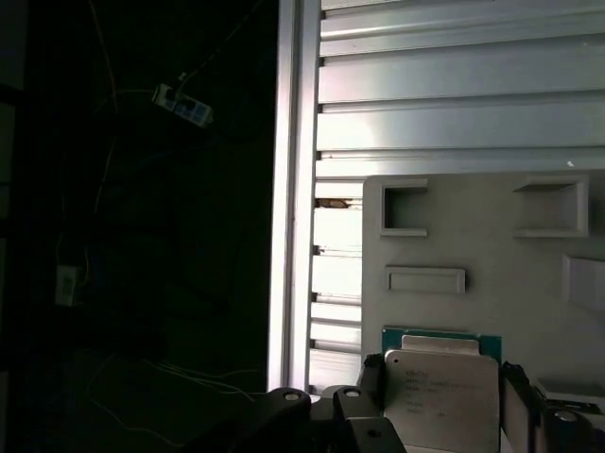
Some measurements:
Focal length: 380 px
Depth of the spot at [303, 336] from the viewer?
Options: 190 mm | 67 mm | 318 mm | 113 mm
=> 318 mm
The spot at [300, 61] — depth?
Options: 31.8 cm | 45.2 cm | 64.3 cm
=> 31.8 cm
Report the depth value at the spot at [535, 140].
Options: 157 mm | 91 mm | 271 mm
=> 271 mm
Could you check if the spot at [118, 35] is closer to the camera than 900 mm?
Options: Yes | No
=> No
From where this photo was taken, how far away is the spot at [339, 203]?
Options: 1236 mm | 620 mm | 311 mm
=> 311 mm
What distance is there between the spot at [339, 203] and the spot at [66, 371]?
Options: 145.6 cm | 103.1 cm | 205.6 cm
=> 145.6 cm
